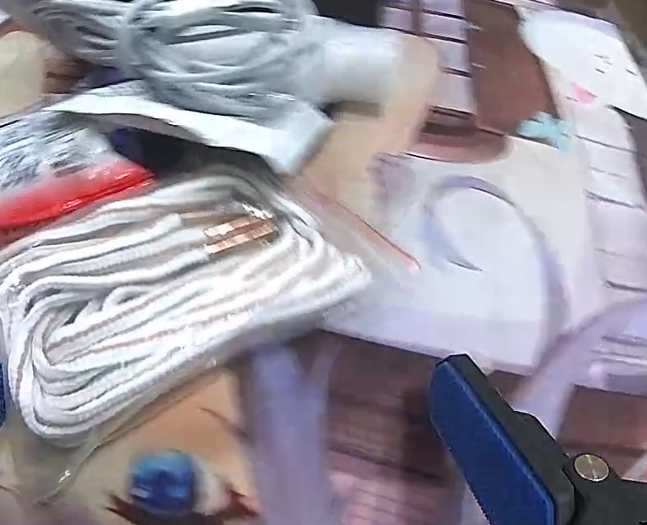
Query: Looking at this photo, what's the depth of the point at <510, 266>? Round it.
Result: About 16 cm.
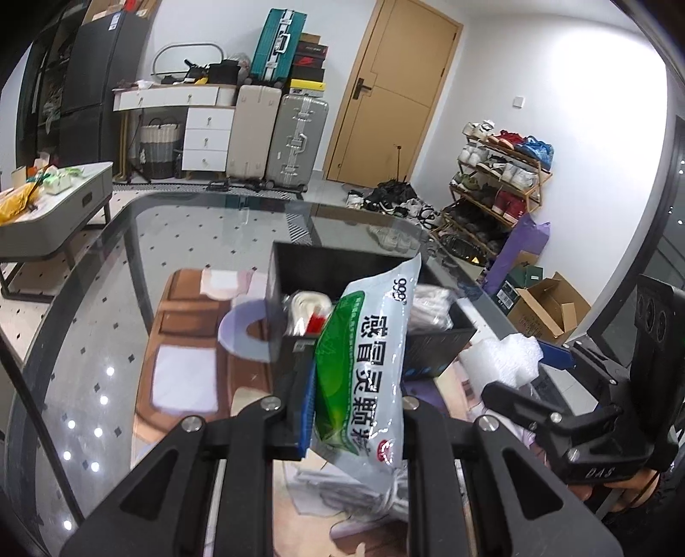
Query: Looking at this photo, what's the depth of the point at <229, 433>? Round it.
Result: About 7 cm.
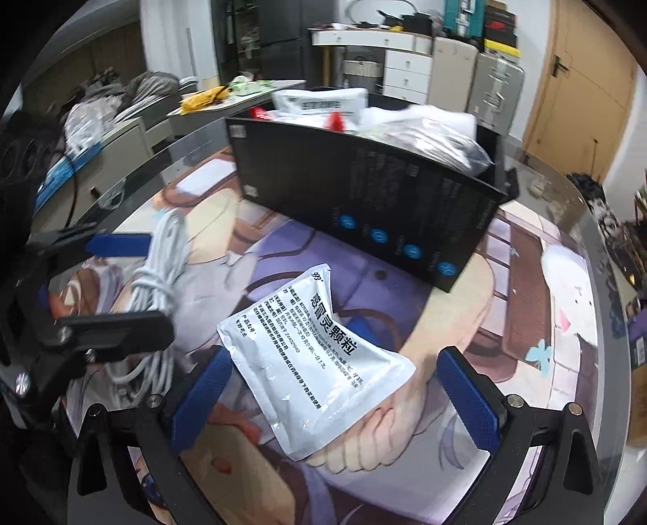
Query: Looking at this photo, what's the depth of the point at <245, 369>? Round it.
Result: About 11 cm.
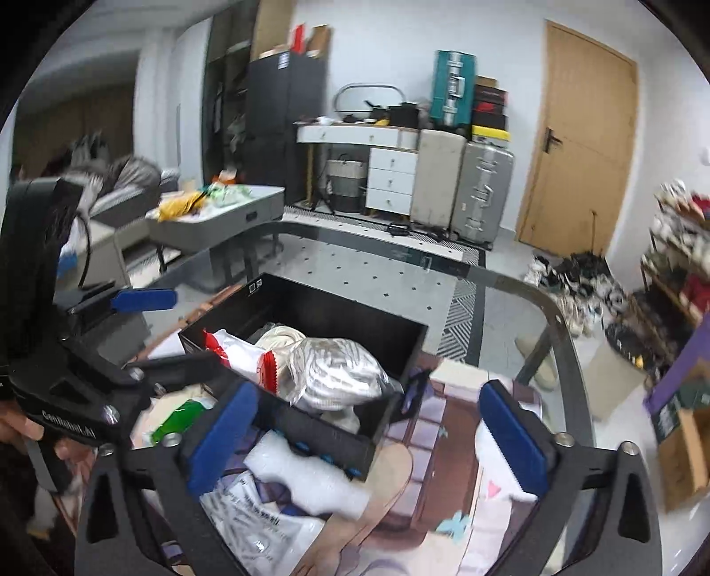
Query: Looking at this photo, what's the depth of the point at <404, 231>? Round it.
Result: About 184 cm.
